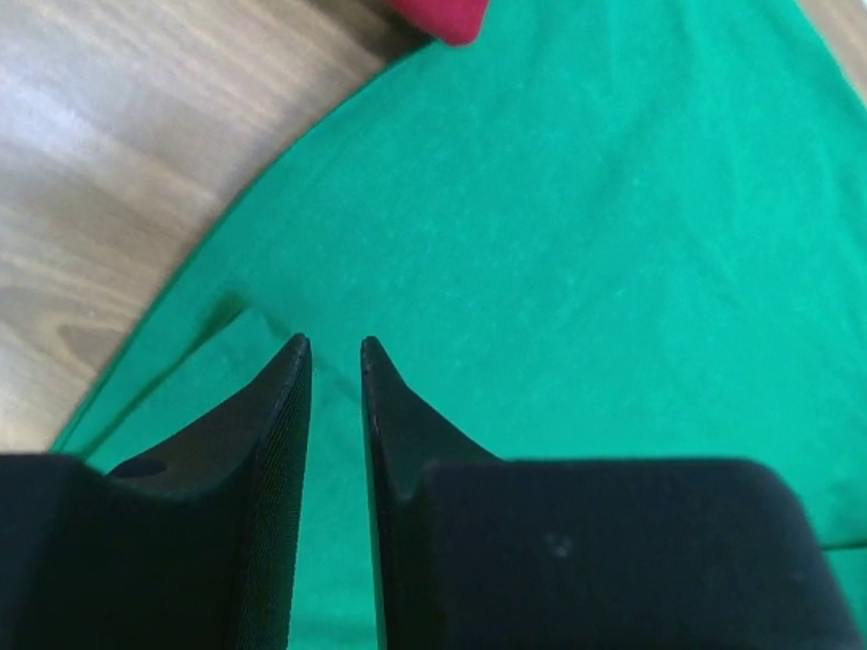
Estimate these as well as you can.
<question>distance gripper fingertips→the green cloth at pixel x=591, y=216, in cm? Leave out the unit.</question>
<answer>15.5</answer>
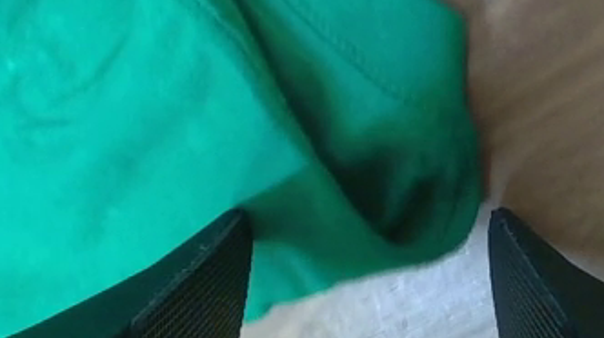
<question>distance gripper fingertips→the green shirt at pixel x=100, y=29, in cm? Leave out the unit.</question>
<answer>7.5</answer>
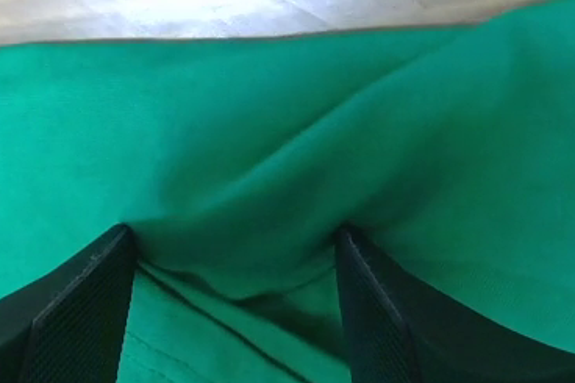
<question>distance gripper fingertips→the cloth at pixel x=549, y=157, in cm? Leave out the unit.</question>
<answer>7.4</answer>
